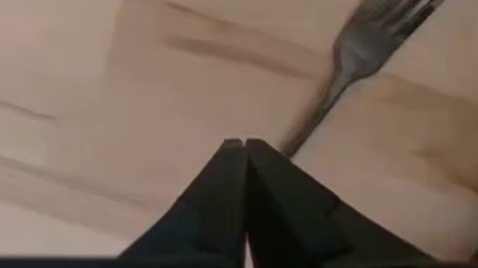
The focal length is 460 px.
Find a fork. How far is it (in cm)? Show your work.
Pixel: (396, 7)
Edge pixels: (347, 23), (386, 60)
Size in pixels = sqrt((386 - 347)**2 + (60 - 23)**2) = 54 px
Real size ~ 2.5 cm
Depth = focal length * real size / size in pixels = 460 * 2.5 / 54 = 21.3 cm
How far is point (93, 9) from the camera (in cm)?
20.4
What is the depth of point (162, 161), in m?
0.23
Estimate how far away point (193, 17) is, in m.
0.20
